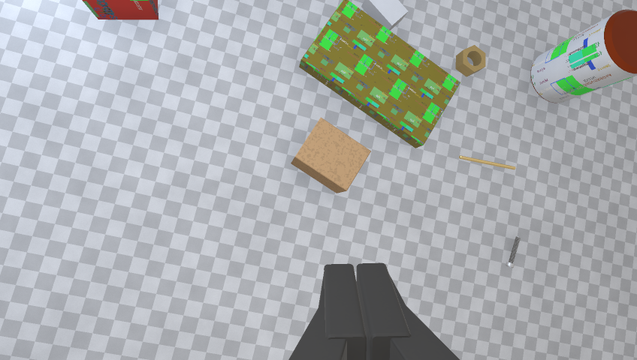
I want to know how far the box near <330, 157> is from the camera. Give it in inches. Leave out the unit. 14.0
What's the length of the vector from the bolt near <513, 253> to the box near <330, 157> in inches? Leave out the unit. 10.9
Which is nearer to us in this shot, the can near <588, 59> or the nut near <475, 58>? can
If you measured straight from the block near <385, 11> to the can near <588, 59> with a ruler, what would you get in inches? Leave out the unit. 9.4
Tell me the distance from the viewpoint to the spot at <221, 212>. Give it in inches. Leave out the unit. 15.0
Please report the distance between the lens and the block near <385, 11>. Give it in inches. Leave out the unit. 16.4
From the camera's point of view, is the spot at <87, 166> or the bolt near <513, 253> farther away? bolt near <513, 253>
